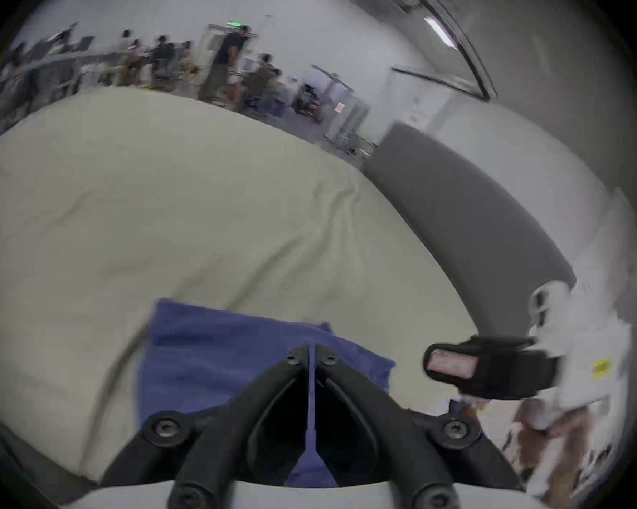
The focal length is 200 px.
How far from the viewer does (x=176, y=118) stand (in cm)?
52.3

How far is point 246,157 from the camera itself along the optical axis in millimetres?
549

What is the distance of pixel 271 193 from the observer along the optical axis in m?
0.467

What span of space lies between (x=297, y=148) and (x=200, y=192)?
0.769 m

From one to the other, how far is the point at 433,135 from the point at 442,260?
7979mm

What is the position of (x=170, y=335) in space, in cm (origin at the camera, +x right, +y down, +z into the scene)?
(-14.4, 8.0, 15.4)

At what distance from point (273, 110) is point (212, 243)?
240.90 inches

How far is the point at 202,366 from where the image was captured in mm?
154

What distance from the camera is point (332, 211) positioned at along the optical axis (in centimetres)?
58.7

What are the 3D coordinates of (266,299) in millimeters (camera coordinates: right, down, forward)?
(-69, 59, 260)

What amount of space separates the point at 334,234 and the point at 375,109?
8180 millimetres

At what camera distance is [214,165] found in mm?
422

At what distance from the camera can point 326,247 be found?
1.415ft

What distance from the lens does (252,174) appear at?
1.604 feet

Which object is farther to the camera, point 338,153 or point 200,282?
point 338,153

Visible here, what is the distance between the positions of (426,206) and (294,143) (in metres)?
0.793

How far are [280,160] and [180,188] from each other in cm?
45.5

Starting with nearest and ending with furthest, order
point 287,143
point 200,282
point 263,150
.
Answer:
1. point 200,282
2. point 263,150
3. point 287,143

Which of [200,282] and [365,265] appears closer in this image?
[200,282]

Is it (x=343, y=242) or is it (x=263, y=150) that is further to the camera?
(x=263, y=150)

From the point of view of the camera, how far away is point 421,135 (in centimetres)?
103.8

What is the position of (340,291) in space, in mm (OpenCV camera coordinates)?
(40, 66, 357)

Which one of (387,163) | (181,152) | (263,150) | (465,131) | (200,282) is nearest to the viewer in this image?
(200,282)
